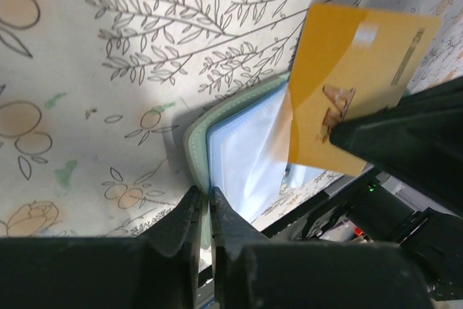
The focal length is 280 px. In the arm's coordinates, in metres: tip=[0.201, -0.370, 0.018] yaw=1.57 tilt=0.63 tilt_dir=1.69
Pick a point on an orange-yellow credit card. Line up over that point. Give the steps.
Orange-yellow credit card: at (363, 45)
Where the gripper would land: (197, 183)
Error right in the picture ≈ 0.075 m
Error up in the picture ≈ 0.066 m
Picture right, in the arm's axes = (cos(yaw), sin(yaw)) = (cos(1.57), sin(1.57)) = (0.001, 1.000)
Picture up, in the arm's axes = (-sin(yaw), cos(yaw)) = (-1.000, 0.001)
Move = error right · picture right + error up · picture up = 0.075 · (0.001, 1.000) + 0.066 · (-1.000, 0.001) = (-0.066, 0.075) m
Target = tip + move = (0.201, -0.370) + (-0.066, 0.075) = (0.135, -0.295) m
Length of the move = √((-0.066)² + 0.075²) = 0.100 m
Lined up already (within 0.02 m)? 0.100 ≥ 0.02, so no
